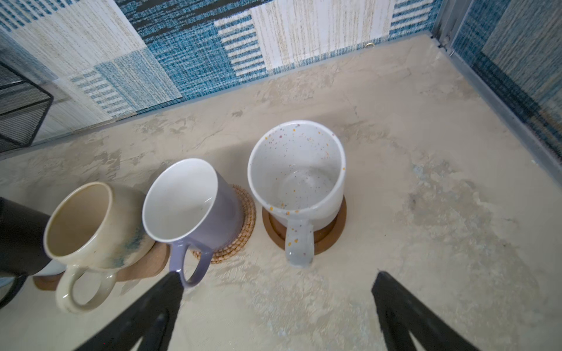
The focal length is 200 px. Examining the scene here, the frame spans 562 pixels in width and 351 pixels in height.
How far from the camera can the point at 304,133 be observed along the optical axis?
20.7cm

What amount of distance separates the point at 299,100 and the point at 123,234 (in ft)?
1.042

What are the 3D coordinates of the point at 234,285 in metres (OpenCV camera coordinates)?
(-0.053, 0.130, 0.243)

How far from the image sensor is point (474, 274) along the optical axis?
196 millimetres

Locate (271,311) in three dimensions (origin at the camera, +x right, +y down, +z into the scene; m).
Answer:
(-0.007, 0.145, 0.221)

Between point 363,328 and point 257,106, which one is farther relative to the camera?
point 257,106

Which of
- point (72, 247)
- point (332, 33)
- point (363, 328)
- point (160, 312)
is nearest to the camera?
point (160, 312)

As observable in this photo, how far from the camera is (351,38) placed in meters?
0.400

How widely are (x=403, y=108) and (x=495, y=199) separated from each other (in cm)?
15.3

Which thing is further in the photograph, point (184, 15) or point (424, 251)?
point (184, 15)

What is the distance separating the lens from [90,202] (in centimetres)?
25.9

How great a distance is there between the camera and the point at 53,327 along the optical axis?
0.275 metres

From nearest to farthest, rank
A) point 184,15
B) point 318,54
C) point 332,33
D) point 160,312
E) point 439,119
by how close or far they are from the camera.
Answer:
point 160,312 → point 439,119 → point 184,15 → point 332,33 → point 318,54

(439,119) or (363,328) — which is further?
(439,119)

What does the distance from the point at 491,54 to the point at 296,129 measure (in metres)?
0.376

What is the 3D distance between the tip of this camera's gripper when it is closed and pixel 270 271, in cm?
15.9

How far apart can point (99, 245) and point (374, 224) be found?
30.7 cm

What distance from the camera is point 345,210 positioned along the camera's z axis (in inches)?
9.54

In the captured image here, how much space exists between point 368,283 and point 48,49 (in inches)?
25.33

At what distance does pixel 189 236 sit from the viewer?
7.37 inches

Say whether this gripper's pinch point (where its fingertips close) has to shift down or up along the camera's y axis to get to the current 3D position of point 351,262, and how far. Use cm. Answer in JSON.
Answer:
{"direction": "down", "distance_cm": 4.5}

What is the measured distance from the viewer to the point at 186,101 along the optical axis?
1.480ft

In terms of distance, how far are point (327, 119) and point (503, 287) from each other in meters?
0.266

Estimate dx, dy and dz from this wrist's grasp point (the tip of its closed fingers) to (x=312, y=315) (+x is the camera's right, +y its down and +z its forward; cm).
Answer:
(3.8, 9.2, 11.7)

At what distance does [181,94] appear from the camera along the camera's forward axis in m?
0.469

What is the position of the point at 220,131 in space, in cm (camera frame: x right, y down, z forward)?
(-10.8, -7.3, 37.3)

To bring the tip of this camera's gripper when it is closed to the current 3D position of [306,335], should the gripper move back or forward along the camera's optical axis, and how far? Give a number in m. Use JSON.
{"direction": "forward", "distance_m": 0.110}
